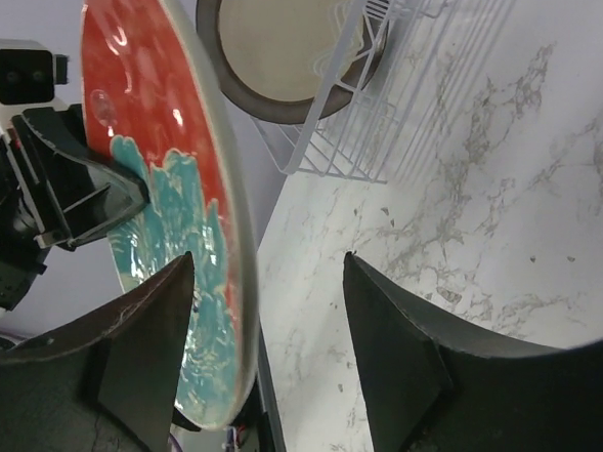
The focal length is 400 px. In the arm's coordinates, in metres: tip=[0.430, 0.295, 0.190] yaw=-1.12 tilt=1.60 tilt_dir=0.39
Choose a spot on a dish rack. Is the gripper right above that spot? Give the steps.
Dish rack: at (444, 8)
Spot straight below the gripper: (583, 349)
Error right in the image ≈ 0.053 m, ignoring height (the point only appears left of the landing spot because of the viewpoint)
Error up in the image ≈ 0.333 m
Image right, in the arm's axes = (cos(yaw), sin(yaw)) = (cos(-1.12), sin(-1.12)) = (0.436, -0.900)
Image up, in the arm's axes = (-sin(yaw), cos(yaw)) = (0.900, 0.436)
Move = error right × image right + error up × image up = 0.053 × (0.436, -0.900) + 0.333 × (0.900, 0.436) = (0.323, 0.097) m
New position = tip + move = (0.430, 0.295) + (0.323, 0.097) = (0.753, 0.392) m
Distance to move = √(0.323² + 0.097²) = 0.337 m
Lined up (within 0.02 m)? 0.337 ≥ 0.02, so no
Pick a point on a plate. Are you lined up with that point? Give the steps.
Plate: at (156, 116)
Spot straight below the gripper: (583, 349)
Error right in the image ≈ -0.012 m
Error up in the image ≈ 0.080 m
Image right, in the arm's axes = (cos(yaw), sin(yaw)) = (cos(-1.12), sin(-1.12)) = (0.436, -0.900)
Image up, in the arm's axes = (-sin(yaw), cos(yaw)) = (0.900, 0.436)
Move = error right × image right + error up × image up = -0.012 × (0.436, -0.900) + 0.080 × (0.900, 0.436) = (0.067, 0.046) m
New position = tip + move = (0.430, 0.295) + (0.067, 0.046) = (0.497, 0.341) m
Distance to move = √(0.067² + 0.046²) = 0.081 m
Lined up (within 0.02 m)? 0.081 ≥ 0.02, so no
